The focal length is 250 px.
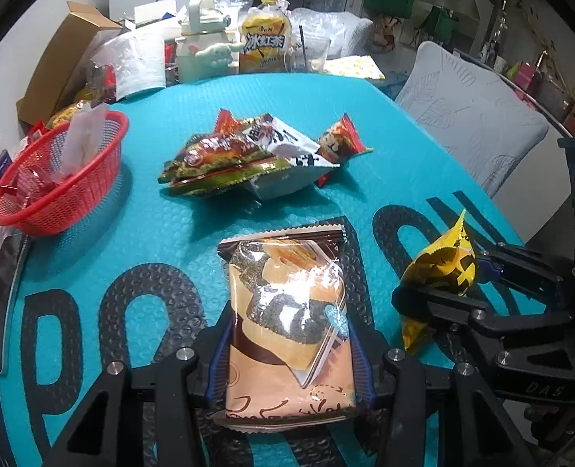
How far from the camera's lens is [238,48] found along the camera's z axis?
34.0 cm

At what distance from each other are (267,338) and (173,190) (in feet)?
0.354

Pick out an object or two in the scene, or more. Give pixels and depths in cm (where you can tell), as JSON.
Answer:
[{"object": "teal mat", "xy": [150, 222], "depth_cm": 18.1}, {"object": "red basket", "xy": [62, 190]}, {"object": "grey cushioned chair", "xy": [468, 115], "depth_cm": 45.9}]

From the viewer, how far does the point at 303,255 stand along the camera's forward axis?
4.61 inches

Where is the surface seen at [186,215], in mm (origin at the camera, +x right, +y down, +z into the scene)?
(-83, -16, 190)

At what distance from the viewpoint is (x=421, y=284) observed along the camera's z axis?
0.354ft

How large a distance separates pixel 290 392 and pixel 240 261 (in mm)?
63

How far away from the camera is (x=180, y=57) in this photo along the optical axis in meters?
0.317

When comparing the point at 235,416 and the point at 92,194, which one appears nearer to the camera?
the point at 235,416

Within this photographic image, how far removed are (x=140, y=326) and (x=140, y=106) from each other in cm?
33.2

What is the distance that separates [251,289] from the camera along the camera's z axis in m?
0.107

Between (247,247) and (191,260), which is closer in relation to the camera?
(247,247)

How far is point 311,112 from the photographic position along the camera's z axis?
0.325 m

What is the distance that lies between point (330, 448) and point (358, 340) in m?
0.080

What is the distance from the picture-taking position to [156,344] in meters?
0.125

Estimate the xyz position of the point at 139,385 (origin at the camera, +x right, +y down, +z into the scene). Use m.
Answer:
(-0.051, 0.051, 0.060)

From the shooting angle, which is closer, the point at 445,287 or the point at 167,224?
the point at 445,287

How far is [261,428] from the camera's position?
7.8 cm
